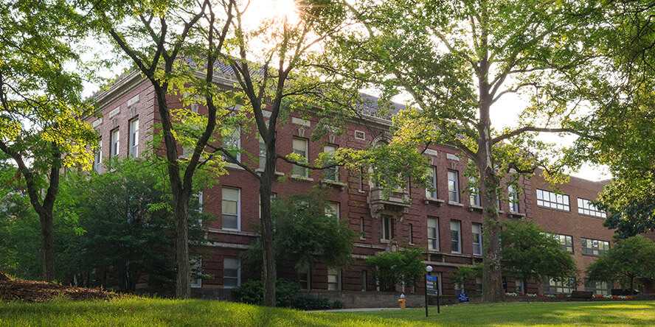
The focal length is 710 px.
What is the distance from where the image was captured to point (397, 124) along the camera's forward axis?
113 feet

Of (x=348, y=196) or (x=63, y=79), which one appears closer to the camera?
(x=63, y=79)

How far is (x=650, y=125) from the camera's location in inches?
690

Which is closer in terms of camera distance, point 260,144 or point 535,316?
point 535,316

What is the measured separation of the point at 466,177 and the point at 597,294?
60.3ft

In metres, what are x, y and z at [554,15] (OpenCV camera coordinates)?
(4.23, -2.77, 13.23)

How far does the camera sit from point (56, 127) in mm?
18422

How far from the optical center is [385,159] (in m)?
26.4

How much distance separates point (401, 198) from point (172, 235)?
18182 millimetres

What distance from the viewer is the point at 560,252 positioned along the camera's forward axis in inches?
1704

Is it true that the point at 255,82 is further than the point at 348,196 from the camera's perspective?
No

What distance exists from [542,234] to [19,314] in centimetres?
3783

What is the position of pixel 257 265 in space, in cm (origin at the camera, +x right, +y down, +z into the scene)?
(-344, 499, 3469)

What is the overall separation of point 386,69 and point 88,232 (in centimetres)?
1362

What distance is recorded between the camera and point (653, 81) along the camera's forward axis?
16516 millimetres

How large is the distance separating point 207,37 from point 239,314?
33.5 feet

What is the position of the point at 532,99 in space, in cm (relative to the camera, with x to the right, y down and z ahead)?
(945, -298, 3281)

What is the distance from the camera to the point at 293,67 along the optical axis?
22.9 m

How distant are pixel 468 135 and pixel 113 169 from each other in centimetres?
1671

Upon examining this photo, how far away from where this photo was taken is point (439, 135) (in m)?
31.9

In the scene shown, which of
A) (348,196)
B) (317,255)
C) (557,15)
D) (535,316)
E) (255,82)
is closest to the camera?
(557,15)

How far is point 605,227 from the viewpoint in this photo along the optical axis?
63.9 meters

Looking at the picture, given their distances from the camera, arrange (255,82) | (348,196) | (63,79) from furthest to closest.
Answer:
(348,196) → (255,82) → (63,79)
